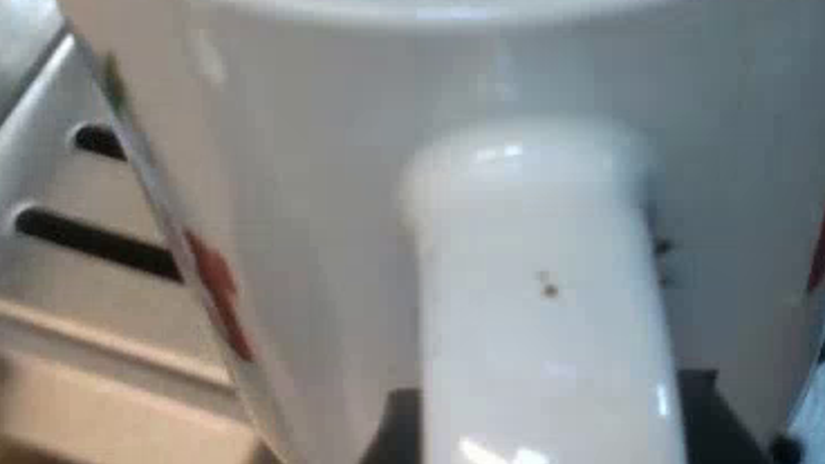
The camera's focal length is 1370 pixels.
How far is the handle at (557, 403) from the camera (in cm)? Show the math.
Physical span ≈ 1.6 cm
Endpoints: (423, 410), (680, 398)
Span in the image = √((680 − 423)² + (410 − 398)²) = 257 px
Distance = focal length × physical span / span in the image = 1370 × 1.6 / 257 = 8.5 cm
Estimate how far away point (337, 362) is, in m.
0.13
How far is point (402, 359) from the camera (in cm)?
12.3
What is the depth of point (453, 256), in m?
0.09
